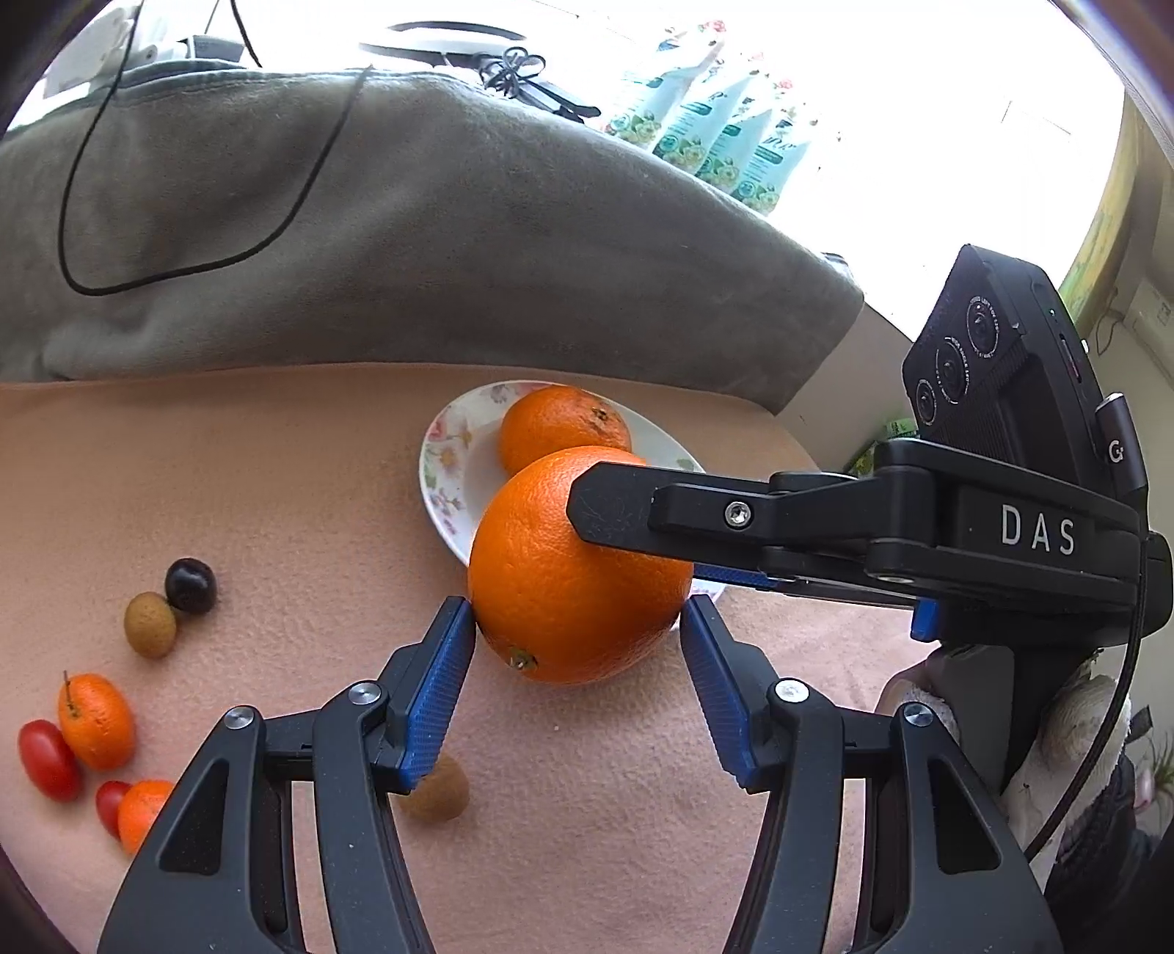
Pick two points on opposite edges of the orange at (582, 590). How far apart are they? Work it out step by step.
Real size ≈ 6.0 cm
Edges: (525, 468), (620, 670)
Size in the image = √((620 - 525)² + (670 - 468)²) = 223 px
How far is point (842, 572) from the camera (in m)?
0.072
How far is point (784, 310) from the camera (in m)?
0.366
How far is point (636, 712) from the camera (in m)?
0.189
